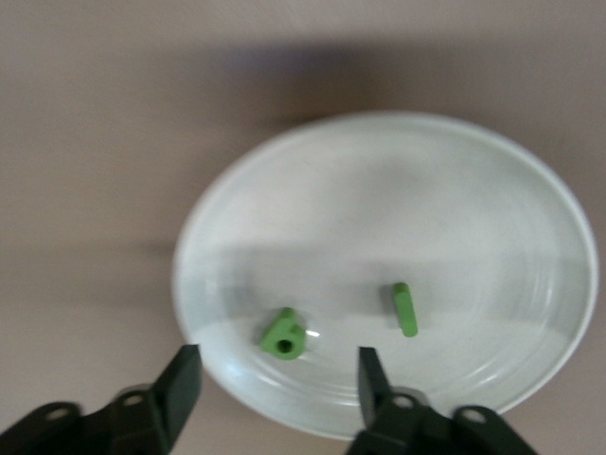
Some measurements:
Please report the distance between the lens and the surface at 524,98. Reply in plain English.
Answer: I'd estimate 5.9 inches.
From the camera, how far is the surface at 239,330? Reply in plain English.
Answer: 8.4 inches, roughly.
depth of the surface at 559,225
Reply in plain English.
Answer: Looks like 6.1 inches.
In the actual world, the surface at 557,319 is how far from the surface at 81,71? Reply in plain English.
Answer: roughly 9.9 inches
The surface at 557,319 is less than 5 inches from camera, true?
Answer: No
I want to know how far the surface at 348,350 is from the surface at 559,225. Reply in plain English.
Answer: Just about 5.1 inches.
